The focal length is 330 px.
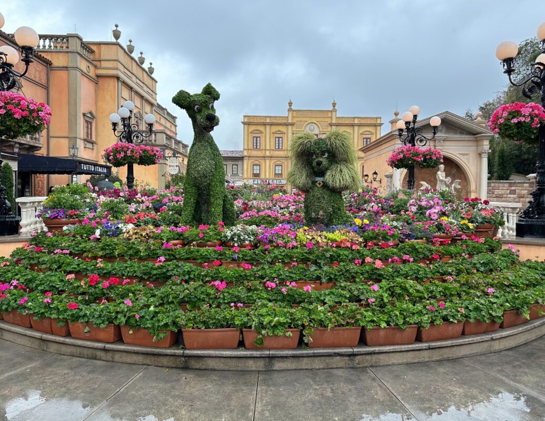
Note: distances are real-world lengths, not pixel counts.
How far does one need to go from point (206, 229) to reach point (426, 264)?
3490 millimetres

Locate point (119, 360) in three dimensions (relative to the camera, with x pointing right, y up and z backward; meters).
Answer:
(-1.59, -1.57, -3.43)

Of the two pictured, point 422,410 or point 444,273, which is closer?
point 422,410

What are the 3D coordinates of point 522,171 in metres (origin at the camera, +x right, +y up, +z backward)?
(19.63, 3.04, -25.81)

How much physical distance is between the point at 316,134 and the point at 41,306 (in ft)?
16.7

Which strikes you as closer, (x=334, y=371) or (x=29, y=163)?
(x=334, y=371)

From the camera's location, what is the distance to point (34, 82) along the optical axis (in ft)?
66.6

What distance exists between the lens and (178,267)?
438 cm

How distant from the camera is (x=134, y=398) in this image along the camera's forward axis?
279 centimetres

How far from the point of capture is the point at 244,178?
44.4 m

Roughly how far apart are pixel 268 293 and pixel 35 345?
2.72m

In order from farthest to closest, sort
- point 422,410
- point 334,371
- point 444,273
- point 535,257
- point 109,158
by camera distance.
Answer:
1. point 109,158
2. point 535,257
3. point 444,273
4. point 334,371
5. point 422,410

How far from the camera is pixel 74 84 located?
869 inches

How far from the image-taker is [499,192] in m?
21.5

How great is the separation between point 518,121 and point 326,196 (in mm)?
4944

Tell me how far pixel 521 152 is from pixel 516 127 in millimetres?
22715

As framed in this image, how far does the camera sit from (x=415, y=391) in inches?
116

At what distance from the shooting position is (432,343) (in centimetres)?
354

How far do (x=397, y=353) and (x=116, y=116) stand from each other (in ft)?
37.8

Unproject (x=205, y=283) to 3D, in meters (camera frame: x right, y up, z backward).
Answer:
(-0.88, -0.95, -4.28)

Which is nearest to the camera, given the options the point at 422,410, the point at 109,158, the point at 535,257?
the point at 422,410

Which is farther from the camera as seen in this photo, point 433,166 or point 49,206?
point 433,166

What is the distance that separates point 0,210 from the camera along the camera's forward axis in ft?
24.7
